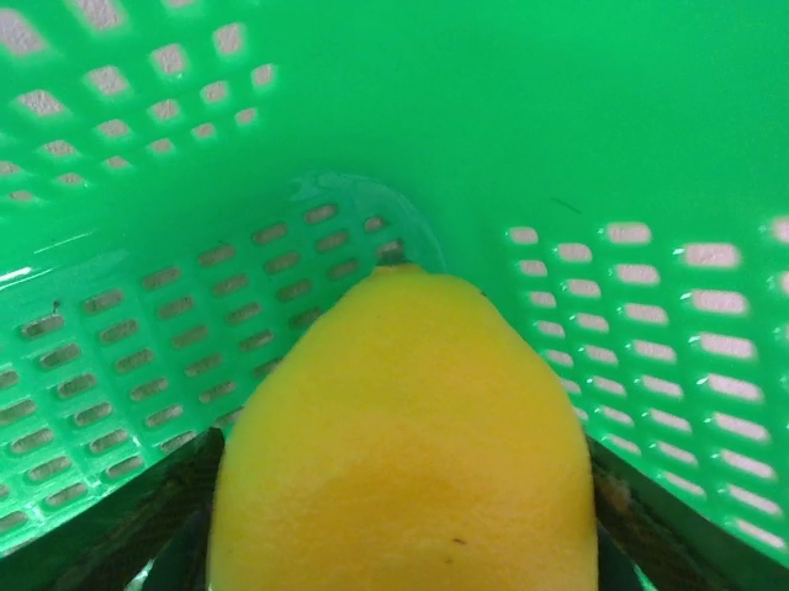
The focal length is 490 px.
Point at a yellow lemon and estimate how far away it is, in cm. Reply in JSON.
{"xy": [408, 445], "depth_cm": 6.7}
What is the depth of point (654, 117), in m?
0.061
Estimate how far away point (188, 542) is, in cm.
7.6
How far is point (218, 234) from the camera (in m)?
0.097
